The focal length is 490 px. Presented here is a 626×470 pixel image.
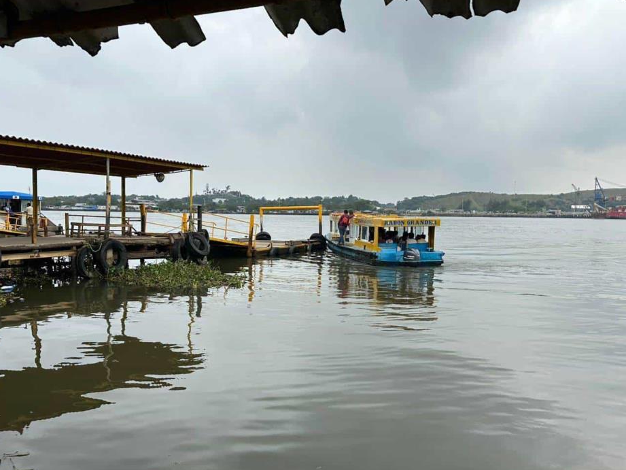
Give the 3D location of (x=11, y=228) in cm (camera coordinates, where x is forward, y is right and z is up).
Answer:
(2281, -1431, 31)

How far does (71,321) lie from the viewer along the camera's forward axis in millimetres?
10761

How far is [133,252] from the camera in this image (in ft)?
62.4

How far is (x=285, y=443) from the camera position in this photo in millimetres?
5298

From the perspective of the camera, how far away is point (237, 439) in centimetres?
536

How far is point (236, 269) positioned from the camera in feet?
73.9

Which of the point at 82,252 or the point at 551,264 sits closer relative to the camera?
the point at 82,252

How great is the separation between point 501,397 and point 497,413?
66 cm

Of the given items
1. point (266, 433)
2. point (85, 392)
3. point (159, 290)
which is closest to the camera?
point (266, 433)

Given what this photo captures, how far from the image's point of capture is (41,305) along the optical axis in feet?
40.5

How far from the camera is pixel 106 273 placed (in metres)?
16.2

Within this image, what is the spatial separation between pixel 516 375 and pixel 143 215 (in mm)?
17928

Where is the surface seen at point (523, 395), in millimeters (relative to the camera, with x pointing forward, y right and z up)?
(7003, 2987, -2287)

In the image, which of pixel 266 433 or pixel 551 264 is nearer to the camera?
pixel 266 433

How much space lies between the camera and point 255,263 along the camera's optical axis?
988 inches

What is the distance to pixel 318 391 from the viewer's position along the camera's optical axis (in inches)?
272

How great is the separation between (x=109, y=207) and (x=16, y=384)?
11259mm

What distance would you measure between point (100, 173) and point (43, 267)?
17.4 feet

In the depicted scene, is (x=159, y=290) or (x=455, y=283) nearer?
(x=159, y=290)

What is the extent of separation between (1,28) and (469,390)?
688 cm

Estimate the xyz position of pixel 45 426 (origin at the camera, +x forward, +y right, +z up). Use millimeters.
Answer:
(5506, -3077, -2204)

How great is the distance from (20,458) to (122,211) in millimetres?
18947

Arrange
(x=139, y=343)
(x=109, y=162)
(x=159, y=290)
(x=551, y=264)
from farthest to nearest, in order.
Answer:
(x=551, y=264)
(x=109, y=162)
(x=159, y=290)
(x=139, y=343)
